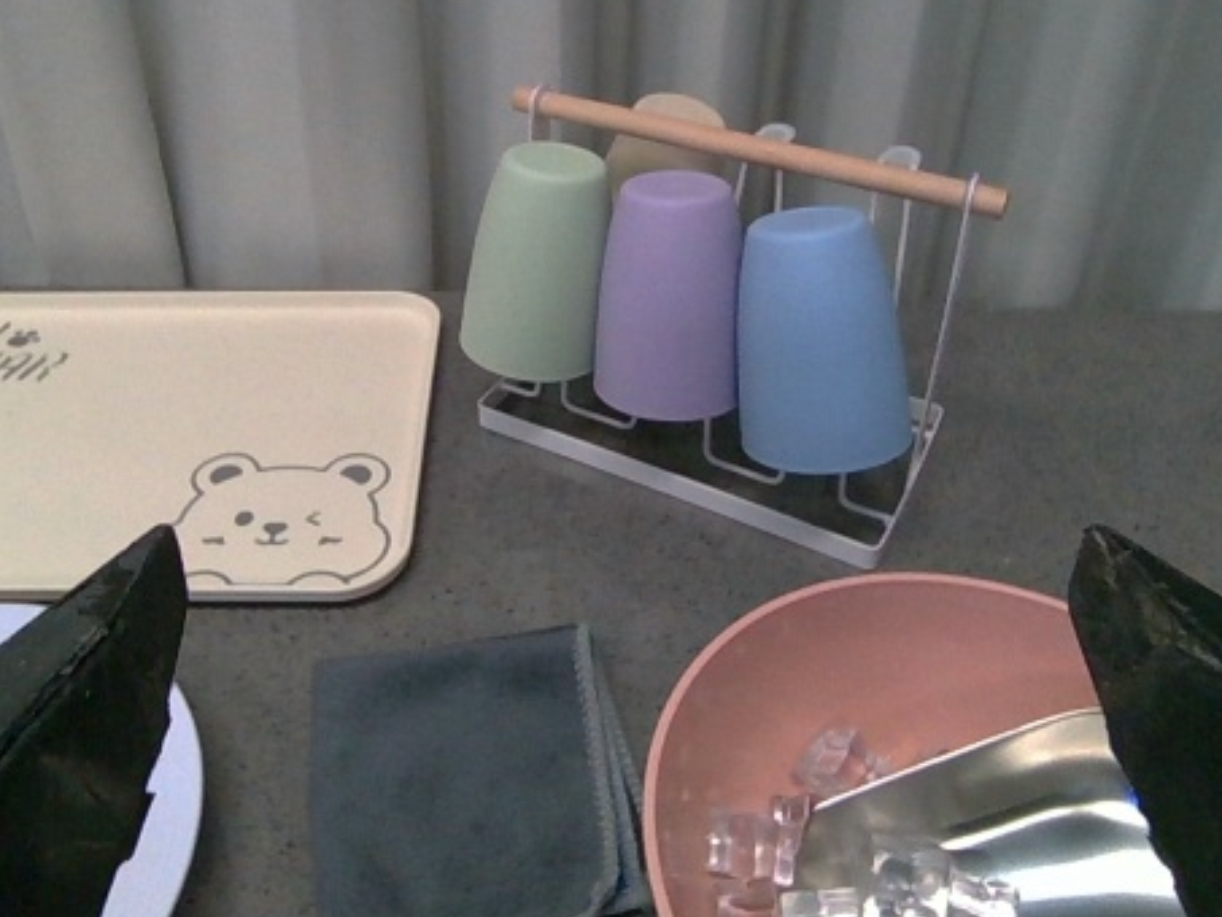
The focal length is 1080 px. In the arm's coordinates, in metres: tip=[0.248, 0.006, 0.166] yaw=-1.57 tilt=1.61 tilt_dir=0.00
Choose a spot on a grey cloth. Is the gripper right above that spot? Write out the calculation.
Grey cloth: pixel (473, 783)
Spot straight below the gripper: below the picture
Gap right in the picture ≈ -0.034 m
Gap up in the picture ≈ 0.197 m
Picture right, in the arm's axes = (cos(yaw), sin(yaw)) = (cos(-1.57), sin(-1.57)) = (0.001, -1.000)
Picture up, in the arm's axes = (-sin(yaw), cos(yaw)) = (1.000, 0.001)
Move = gap right × picture right + gap up × picture up = -0.034 × (0.001, -1.000) + 0.197 × (1.000, 0.001) = (0.197, 0.034) m
Target = tip + move = (0.248, 0.006) + (0.197, 0.034) = (0.445, 0.040) m
Distance to move = √(0.197² + 0.034²) = 0.200 m
Lined up (within 0.02 m)? 0.200 ≥ 0.02, so no
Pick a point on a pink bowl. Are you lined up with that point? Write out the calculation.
Pink bowl: pixel (929, 662)
Spot straight below the gripper: below the picture
Gap right in the picture ≈ 0.130 m
Gap up in the picture ≈ 0.198 m
Picture right, in the arm's axes = (cos(yaw), sin(yaw)) = (cos(-1.57), sin(-1.57)) = (0.001, -1.000)
Picture up, in the arm's axes = (-sin(yaw), cos(yaw)) = (1.000, 0.001)
Move = gap right × picture right + gap up × picture up = 0.130 × (0.001, -1.000) + 0.198 × (1.000, 0.001) = (0.198, -0.130) m
Target = tip + move = (0.248, 0.006) + (0.198, -0.130) = (0.446, -0.124) m
Distance to move = √(0.198² + (-0.130)²) = 0.237 m
Lined up (within 0.02 m)? 0.237 ≥ 0.02, so no
